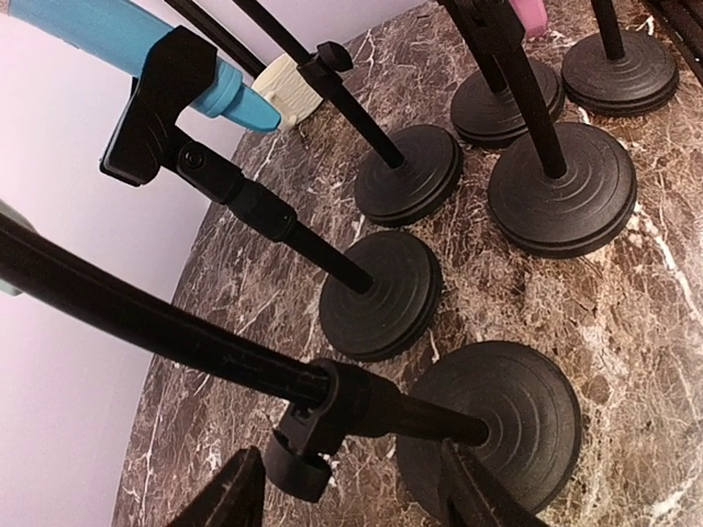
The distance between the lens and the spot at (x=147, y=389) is 19.6 inches.
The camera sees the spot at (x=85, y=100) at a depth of 19.6 inches.
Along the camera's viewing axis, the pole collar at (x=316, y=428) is 3.9 inches out.
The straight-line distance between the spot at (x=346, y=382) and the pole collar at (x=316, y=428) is 0.6 inches.
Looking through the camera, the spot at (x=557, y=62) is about 11.3 inches away.
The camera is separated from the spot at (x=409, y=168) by 12.6 inches.
